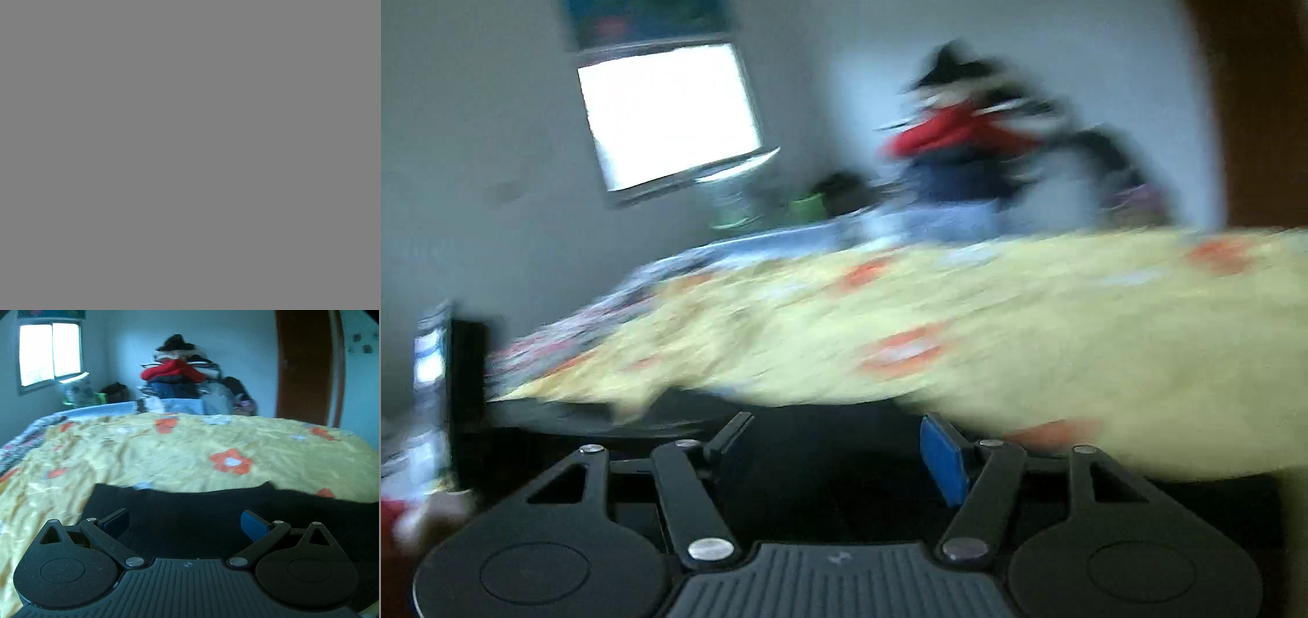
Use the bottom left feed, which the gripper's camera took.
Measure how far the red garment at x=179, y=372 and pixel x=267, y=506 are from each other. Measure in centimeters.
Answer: 166.5 centimeters
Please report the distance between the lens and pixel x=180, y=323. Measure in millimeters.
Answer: Depth: 1802 millimeters.
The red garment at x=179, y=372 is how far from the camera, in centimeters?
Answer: Roughly 154.1 centimeters from the viewpoint.
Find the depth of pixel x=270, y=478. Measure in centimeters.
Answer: The depth is 29.8 centimeters.
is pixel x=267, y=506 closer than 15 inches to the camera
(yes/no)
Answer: yes
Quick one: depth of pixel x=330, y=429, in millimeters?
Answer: Roughly 510 millimeters.
